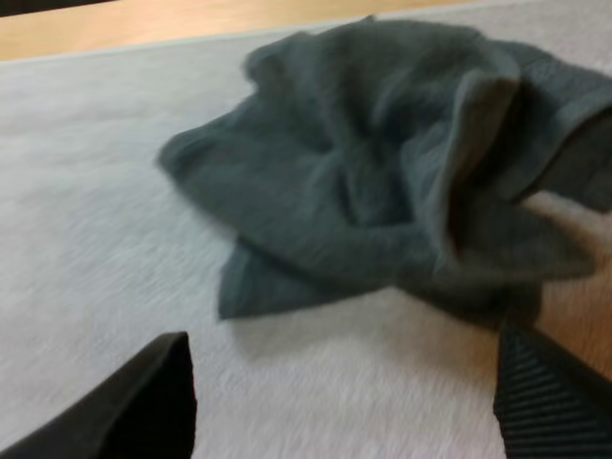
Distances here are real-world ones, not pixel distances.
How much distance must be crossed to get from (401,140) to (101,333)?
0.798 feet

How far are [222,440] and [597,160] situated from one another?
0.259 meters

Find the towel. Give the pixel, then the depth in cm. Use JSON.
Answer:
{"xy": [382, 183], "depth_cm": 31.7}

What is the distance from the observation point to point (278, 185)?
13.65 inches

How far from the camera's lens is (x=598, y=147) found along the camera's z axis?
29.8 centimetres

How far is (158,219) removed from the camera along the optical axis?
1.432ft

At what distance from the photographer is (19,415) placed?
39.6 centimetres

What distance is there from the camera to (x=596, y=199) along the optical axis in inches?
12.16

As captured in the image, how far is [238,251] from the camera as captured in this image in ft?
1.193

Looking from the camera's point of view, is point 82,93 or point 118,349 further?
point 82,93

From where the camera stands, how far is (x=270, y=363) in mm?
359

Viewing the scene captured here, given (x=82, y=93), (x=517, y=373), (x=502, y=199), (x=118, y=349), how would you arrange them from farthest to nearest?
(x=82, y=93) → (x=118, y=349) → (x=502, y=199) → (x=517, y=373)

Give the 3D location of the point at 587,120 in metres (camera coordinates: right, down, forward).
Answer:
(0.130, -0.056, 0.279)

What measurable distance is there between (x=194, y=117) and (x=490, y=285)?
272 mm

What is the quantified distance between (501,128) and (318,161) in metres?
0.106

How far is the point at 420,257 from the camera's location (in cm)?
29.1

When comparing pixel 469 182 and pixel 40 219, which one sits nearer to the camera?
pixel 469 182

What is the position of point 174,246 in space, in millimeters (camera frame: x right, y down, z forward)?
(-100, 6, 420)
